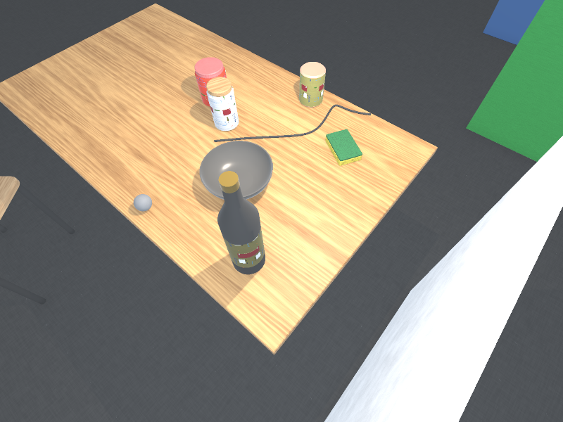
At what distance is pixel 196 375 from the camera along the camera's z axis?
141.0 cm

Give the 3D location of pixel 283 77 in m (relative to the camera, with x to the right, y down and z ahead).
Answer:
(0.006, -0.444, 1.096)

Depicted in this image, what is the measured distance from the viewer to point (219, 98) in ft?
2.843

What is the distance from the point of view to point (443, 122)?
2.180 m

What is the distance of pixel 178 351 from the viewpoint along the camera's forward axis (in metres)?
1.462

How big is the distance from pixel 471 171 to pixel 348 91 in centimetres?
98.2

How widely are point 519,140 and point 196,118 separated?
1943 mm

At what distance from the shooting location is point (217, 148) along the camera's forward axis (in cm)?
86.2

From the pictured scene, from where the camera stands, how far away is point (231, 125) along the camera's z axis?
0.953m

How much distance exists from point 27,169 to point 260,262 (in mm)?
2048

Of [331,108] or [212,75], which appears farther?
[331,108]

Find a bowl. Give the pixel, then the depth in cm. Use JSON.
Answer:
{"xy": [240, 162], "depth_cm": 89.3}

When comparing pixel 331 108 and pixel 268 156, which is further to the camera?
pixel 331 108

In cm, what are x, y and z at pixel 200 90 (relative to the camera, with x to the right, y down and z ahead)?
(-24.3, -36.1, 98.6)

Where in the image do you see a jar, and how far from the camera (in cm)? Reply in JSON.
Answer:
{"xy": [222, 103], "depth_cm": 88.0}

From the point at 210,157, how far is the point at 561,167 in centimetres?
72.7

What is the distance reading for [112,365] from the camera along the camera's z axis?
143.7 centimetres

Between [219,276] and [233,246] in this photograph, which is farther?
[219,276]

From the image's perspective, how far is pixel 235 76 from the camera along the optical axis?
1104mm

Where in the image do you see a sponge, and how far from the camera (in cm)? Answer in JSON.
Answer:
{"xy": [343, 147], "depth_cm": 89.4}
